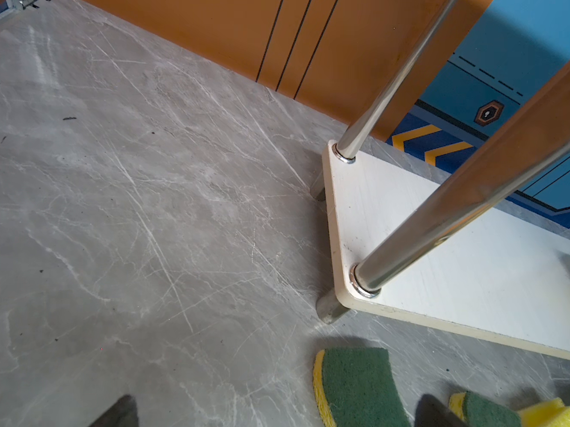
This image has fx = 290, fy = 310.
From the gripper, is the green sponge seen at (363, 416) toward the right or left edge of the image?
Right.
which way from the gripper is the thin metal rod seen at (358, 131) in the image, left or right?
Right.
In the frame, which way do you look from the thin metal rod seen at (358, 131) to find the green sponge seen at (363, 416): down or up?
Down.
